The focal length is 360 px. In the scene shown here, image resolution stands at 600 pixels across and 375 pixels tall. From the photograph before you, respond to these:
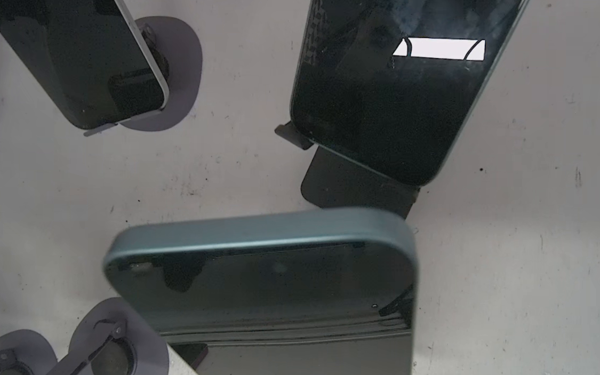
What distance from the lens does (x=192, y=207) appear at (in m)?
0.259

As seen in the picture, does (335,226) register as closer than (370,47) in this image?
Yes

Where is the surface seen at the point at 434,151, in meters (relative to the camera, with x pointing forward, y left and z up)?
(0.151, -0.054, 0.013)

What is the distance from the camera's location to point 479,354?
0.214 metres

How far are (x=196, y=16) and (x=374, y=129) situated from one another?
196 millimetres

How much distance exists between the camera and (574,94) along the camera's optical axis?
0.234 m

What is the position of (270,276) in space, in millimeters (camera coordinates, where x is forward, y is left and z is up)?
(78, 7, -19)

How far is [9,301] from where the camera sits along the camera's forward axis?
0.269 metres

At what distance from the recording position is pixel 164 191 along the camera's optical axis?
0.867ft

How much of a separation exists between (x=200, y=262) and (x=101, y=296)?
23.2 centimetres

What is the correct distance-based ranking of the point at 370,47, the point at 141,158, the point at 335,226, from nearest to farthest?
the point at 335,226
the point at 370,47
the point at 141,158

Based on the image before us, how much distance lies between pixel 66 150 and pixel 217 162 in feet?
0.430

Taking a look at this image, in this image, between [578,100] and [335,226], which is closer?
[335,226]

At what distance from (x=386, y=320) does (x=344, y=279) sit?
20 millimetres

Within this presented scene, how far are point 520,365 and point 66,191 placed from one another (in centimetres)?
33.7

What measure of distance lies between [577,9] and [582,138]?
3.00 inches

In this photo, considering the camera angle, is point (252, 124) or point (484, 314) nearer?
point (484, 314)

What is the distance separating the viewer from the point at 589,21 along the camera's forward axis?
241 millimetres

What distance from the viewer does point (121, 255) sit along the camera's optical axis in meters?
0.075

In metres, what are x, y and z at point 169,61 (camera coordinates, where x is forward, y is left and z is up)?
(0.283, 0.101, 0.089)

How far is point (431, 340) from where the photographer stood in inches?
8.64

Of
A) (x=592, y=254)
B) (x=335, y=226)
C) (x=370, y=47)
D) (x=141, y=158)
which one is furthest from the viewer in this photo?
(x=141, y=158)

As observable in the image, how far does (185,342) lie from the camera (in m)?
0.100
